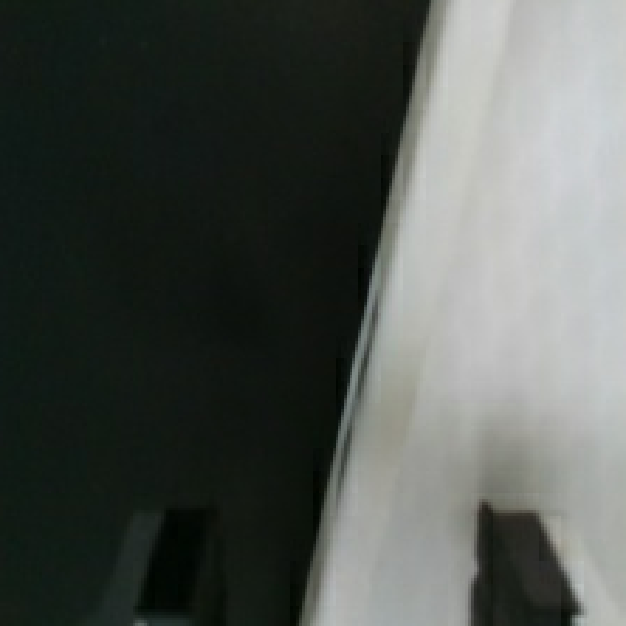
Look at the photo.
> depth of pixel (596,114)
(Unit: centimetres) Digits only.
8
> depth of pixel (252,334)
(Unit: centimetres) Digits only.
9
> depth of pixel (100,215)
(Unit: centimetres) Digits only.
10
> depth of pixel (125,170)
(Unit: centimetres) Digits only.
9
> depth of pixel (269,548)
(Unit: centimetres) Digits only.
10
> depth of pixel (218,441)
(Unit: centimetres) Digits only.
10
